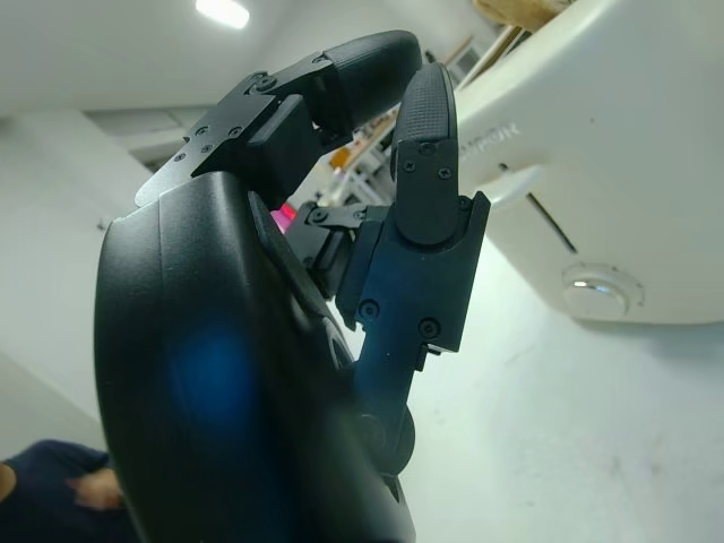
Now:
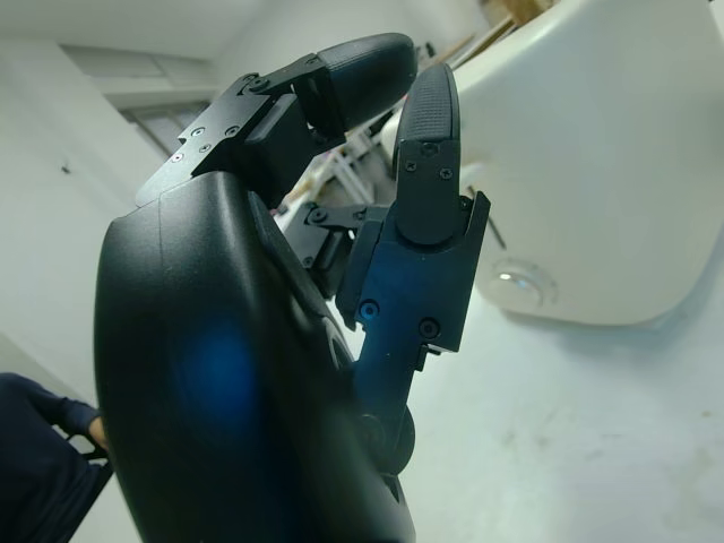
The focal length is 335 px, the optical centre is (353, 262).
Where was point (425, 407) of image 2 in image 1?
[505, 437]
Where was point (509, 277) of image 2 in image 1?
[585, 284]
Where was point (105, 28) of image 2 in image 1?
[122, 91]
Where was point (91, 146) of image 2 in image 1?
[122, 201]
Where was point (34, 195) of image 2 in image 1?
[76, 254]
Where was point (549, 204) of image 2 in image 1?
[625, 199]
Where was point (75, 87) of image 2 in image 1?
[101, 149]
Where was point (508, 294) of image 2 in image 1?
[587, 302]
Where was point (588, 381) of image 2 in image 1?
[695, 391]
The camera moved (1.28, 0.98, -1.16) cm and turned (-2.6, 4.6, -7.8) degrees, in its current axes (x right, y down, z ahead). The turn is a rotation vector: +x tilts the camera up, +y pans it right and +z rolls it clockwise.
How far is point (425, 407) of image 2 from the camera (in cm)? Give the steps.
Same point in image 1: (505, 437)
Lens distortion: small
Without the rotation = (505, 437) rotated by (2.6, -4.6, 7.8) degrees = (448, 429)
Disparity in x = 448 − 425 = 23 px
Pixels from centre = 448 − 353 = 95 px
Depth = (focal length × move right − pixels from centre × move ahead) ÷ disparity = (335 × 1.28 − 95 × (-1.16)) ÷ 23 = (428.8 − (-110.2)) ÷ 23 = 539 ÷ 23 = 23.4 cm
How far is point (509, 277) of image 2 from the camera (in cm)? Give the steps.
Same point in image 1: (585, 284)
Lens distortion: small
Without the rotation = (585, 284) rotated by (2.6, -4.6, 7.8) degrees = (543, 296)
Disparity in x = 543 − 509 = 34 px
Pixels from centre = 543 − 353 = 190 px
Depth = (focal length × move right − pixels from centre × move ahead) ÷ disparity = (335 × 1.28 − 190 × (-1.16)) ÷ 34 = (428.8 − (-220.4)) ÷ 34 = 649.2 ÷ 34 = 19.1 cm
